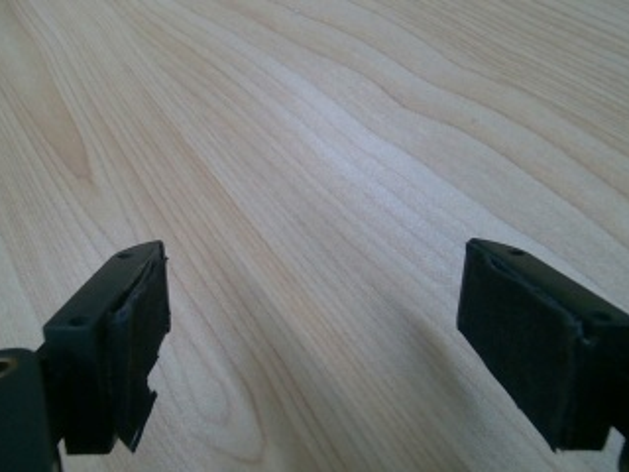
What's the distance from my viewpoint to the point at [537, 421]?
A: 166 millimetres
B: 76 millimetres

B

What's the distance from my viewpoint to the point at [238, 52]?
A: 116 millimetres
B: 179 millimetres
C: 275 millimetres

B

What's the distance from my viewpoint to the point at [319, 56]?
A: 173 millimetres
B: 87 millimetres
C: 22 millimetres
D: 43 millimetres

A

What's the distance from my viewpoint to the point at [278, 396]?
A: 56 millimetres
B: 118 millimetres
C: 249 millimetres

B

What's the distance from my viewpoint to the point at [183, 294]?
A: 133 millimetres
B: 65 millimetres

A

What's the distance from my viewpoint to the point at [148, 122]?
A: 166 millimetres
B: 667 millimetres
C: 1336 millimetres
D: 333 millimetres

A

